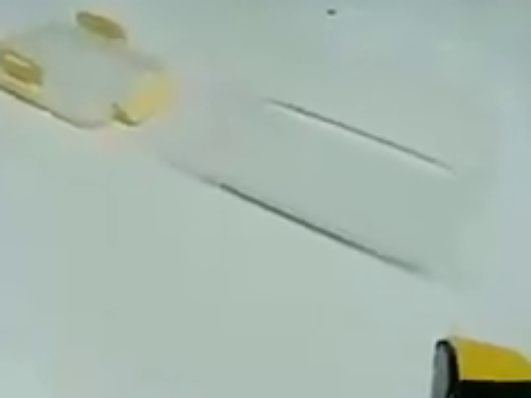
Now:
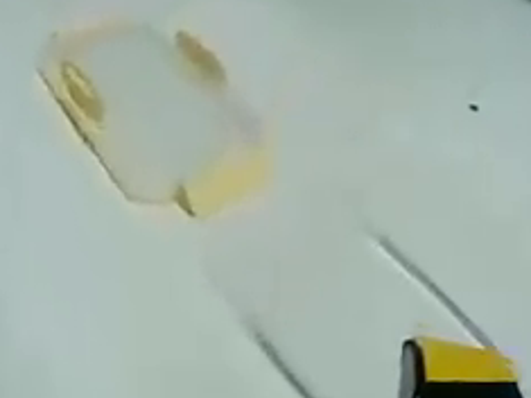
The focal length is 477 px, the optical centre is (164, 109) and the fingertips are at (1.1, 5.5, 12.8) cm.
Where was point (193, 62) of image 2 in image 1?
[96, 32]
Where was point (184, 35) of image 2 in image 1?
[84, 14]
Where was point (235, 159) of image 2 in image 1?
[150, 84]
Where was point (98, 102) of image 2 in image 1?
[36, 70]
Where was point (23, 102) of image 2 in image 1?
out of view
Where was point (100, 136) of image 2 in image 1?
[41, 93]
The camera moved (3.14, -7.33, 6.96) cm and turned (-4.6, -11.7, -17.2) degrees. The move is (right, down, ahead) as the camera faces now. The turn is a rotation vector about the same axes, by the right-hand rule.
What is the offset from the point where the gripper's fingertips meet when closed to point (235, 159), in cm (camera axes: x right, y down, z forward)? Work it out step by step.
Match in image 1: (150, 84)
Lens distortion: small
Corrected for the turn = (150, 84) rotated by (4.6, 11.7, 17.2) degrees = (261, 57)
Disparity in y = 57 - 159 = -102 px
Pixels from centre = 57 - 109 = -52 px
Depth = (focal length · move down - pixels from centre · move ahead) / disparity = (477 · (-7.33) - (-52) · 6.96) / (-102) = (-3496.41 - (-361.92)) / (-102) = -3134.49 / (-102) = 30.7 cm
Right of the camera = (x - centre x) · depth / focal length = (235 - 164) · 30.7 / 477 = 4.6 cm
Down from the camera = (y - centre y) · depth / focal length = (159 - 109) · 30.7 / 477 = 3.2 cm
From the fingertips = (right, down, depth) - fingertips = (4.6, 3.2, 30.7) - (1.1, 5.5, 12.8) = (3.5, -2.3, 17.9) cm
If I closed now, would that point be between the fingertips? no
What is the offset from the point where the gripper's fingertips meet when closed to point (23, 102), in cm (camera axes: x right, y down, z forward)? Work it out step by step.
Match in image 1: out of view, so can't triangulate
Depth ≈ 33.0 cm
Right of the camera ≈ -10.1 cm
Down from the camera ≈ -0.5 cm
From the fingertips = (right, down, depth) - fingertips = (-10.1, -0.5, 33.0) - (1.1, 5.5, 12.8) = (-11.2, -6.0, 20.2) cm
If I closed now, would that point be between the fingertips? no
